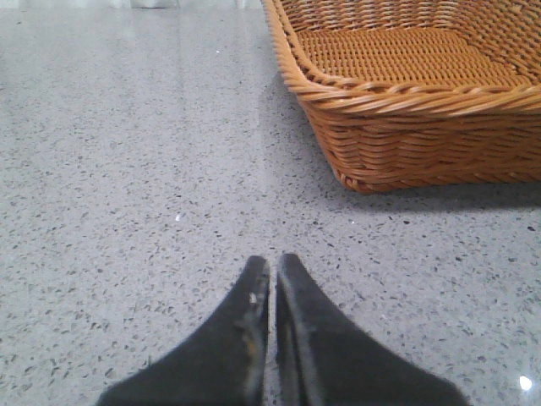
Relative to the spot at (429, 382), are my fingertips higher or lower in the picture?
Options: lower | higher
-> higher
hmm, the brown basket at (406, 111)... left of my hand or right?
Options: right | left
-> right
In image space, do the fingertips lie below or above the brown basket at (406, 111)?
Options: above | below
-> below
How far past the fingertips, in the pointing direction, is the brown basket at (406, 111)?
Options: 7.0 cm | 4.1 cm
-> 7.0 cm
